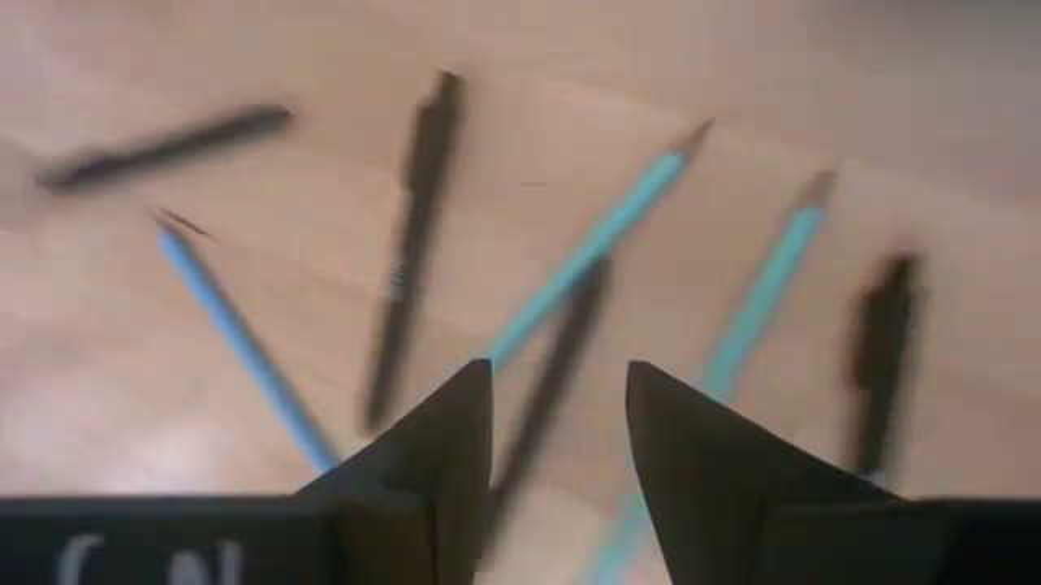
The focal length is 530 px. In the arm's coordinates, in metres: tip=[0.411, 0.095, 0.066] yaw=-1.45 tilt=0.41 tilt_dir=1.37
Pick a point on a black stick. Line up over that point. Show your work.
Black stick: pixel (552, 377)
Where the gripper would land: (632, 297)
Offset right in the image ≈ -0.026 m
Offset up in the image ≈ -0.031 m
Image right, in the arm's axes = (cos(yaw), sin(yaw)) = (cos(-1.45), sin(-1.45)) = (0.121, -0.993)
Image up, in the arm's axes = (-sin(yaw), cos(yaw)) = (0.993, 0.121)
Move = offset right * image right + offset up * image up = -0.026 * (0.121, -0.993) + (-0.031) * (0.993, 0.121) = (-0.034, 0.022) m
New position = tip + move = (0.411, 0.095) + (-0.034, 0.022) = (0.377, 0.117) m
Length of the move = sqrt((-0.034)^2 + 0.022^2) = 0.040 m
Lined up already (within 0.02 m)? 0.040 >= 0.02, so no
